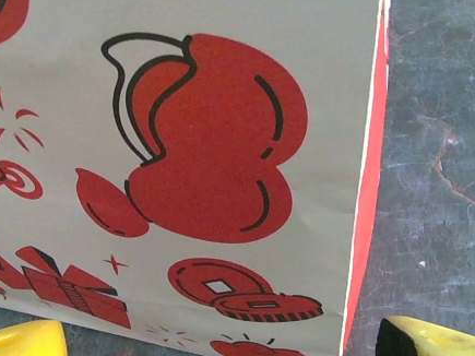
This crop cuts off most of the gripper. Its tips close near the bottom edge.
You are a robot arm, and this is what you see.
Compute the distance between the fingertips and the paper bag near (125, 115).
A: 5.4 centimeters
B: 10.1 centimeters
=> A
